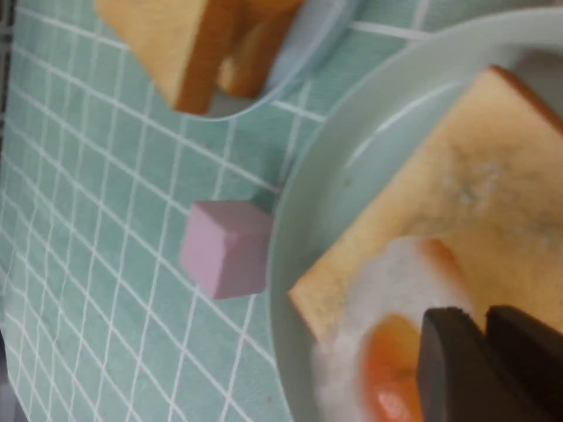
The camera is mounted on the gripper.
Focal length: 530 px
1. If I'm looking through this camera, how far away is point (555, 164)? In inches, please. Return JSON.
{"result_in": 6.0}
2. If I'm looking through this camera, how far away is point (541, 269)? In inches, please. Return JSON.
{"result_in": 6.0}
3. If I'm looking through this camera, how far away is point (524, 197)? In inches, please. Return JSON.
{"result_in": 6.2}
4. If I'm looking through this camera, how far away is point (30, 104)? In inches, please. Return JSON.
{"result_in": 24.7}
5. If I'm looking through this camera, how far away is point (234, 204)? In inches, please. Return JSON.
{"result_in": 11.1}
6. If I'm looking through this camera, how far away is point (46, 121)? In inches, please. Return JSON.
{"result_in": 23.0}
